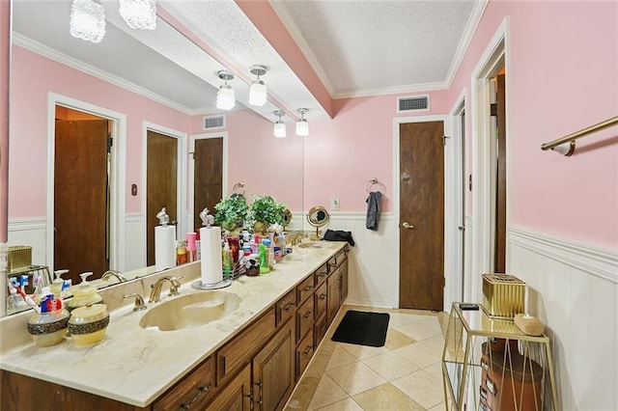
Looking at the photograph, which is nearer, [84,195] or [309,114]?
[84,195]

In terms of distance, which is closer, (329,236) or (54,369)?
(54,369)

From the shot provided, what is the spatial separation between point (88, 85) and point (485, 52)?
86.6 inches

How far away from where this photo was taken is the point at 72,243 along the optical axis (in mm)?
1256

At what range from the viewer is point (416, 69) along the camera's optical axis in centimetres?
305

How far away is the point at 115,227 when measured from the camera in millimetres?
1444

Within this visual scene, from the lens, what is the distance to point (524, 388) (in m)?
1.08

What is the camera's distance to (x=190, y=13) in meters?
1.58

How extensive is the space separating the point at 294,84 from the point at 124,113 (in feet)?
4.95

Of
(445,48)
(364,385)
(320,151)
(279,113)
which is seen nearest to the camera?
(364,385)

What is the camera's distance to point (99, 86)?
1.33m

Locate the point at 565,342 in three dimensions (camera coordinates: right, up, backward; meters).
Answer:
(0.85, -0.46, -1.01)

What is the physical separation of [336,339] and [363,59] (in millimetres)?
2584

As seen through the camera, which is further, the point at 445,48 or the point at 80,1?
the point at 445,48

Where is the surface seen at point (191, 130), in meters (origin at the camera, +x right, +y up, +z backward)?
(-0.73, 0.47, -1.90)

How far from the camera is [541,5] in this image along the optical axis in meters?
1.21

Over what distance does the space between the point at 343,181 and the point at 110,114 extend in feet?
8.72

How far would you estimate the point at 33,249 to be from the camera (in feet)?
3.64

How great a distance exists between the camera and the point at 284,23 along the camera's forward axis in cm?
213

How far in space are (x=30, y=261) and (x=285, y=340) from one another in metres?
1.18

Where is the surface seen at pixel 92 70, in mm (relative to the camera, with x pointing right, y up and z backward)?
(-920, 572, -1289)

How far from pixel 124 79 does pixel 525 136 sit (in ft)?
6.12

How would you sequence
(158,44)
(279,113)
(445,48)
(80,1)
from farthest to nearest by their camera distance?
(279,113) → (445,48) → (158,44) → (80,1)
